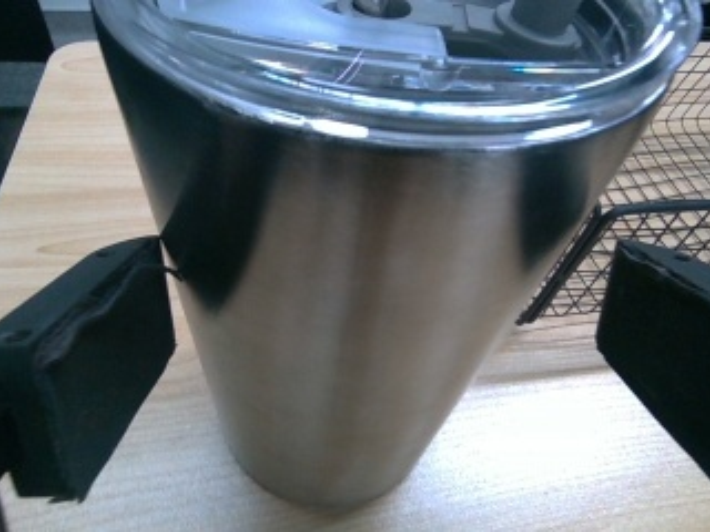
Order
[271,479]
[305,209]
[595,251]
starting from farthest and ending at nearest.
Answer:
[595,251], [271,479], [305,209]

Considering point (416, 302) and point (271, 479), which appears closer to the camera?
point (416, 302)

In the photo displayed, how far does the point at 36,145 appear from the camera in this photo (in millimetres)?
279

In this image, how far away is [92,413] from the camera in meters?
0.07

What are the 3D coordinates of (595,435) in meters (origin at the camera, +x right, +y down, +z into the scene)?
(0.101, 0.071, 0.200)

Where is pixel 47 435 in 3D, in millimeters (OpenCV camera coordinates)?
(-39, 22, 61)

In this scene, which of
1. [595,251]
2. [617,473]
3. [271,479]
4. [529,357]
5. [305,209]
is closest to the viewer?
[305,209]

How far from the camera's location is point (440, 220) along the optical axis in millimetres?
61

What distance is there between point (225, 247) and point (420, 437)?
0.289 feet

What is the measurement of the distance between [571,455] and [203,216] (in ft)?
0.61

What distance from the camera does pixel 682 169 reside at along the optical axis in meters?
0.32

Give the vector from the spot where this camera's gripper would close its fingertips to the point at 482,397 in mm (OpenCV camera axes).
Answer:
(45, 55, 95)

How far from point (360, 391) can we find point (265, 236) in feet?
0.14

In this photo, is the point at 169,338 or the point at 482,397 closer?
the point at 169,338

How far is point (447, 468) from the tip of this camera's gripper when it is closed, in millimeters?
110

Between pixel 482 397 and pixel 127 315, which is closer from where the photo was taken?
pixel 127 315

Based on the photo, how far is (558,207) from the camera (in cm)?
6.6

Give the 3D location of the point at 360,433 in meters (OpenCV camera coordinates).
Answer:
(0.001, 0.040, 0.116)

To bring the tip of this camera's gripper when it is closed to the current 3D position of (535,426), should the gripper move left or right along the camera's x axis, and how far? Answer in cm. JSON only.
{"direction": "right", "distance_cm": 6.6}

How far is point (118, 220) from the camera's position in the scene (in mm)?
249

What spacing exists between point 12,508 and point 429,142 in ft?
0.64

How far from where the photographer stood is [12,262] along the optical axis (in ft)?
0.74

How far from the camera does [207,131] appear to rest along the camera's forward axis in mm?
57

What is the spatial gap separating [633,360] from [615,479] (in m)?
0.14

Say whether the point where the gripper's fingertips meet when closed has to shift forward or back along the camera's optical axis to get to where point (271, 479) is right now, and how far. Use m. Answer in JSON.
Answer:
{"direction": "forward", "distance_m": 0.047}

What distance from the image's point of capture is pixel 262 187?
60 mm

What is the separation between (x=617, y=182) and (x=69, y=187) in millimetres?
327
